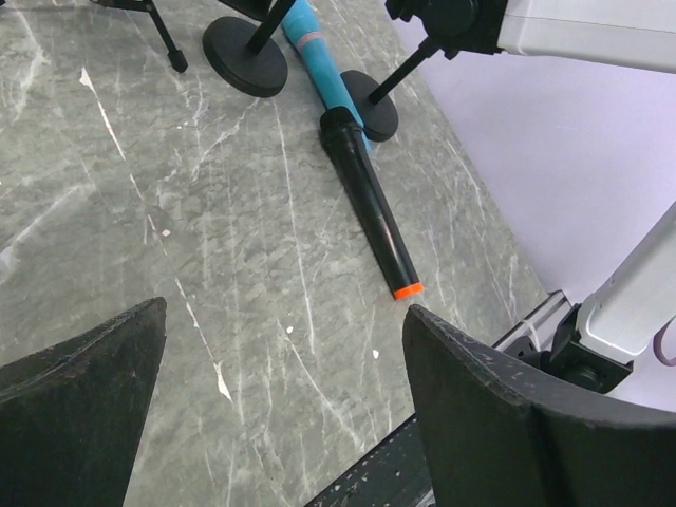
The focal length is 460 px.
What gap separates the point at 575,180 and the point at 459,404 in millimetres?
760

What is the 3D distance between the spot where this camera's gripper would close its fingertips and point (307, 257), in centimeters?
33.2

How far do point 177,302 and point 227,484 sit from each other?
5.73 inches

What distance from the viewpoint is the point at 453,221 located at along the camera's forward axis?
69.2cm

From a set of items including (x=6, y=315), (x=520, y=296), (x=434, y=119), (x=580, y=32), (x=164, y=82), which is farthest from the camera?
(x=434, y=119)

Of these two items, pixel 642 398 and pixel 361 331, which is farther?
pixel 642 398

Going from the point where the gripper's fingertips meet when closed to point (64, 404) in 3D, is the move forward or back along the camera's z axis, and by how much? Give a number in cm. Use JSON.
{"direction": "back", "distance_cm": 6.6}

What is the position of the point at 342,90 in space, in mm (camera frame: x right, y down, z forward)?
(5, -212, 594)

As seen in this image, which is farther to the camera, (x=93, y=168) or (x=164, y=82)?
(x=164, y=82)

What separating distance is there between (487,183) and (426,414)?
77.9 cm

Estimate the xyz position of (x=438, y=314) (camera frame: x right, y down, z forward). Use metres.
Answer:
(0.124, 0.075, 0.578)

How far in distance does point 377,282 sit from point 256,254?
0.158m

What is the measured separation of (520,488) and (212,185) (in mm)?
411

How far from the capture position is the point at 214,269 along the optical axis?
403mm

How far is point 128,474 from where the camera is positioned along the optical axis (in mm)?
114

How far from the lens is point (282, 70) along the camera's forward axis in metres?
0.560

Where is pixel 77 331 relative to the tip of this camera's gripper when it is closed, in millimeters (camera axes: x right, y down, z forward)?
(-168, 37, 162)

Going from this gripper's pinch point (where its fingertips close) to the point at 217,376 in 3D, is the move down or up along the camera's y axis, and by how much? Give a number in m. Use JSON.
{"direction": "down", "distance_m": 0.082}

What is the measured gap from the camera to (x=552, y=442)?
0.063m

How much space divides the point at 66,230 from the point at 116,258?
1.66 inches

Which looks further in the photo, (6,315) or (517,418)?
(6,315)

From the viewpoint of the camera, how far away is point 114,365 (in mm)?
104

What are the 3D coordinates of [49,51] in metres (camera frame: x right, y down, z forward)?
(-0.258, -0.181, 0.386)

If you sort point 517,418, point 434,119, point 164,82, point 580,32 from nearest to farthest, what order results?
point 517,418 < point 580,32 < point 164,82 < point 434,119

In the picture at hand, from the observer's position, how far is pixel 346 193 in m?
0.563

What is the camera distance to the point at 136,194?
38.4 cm

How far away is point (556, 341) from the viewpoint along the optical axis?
53.3 centimetres
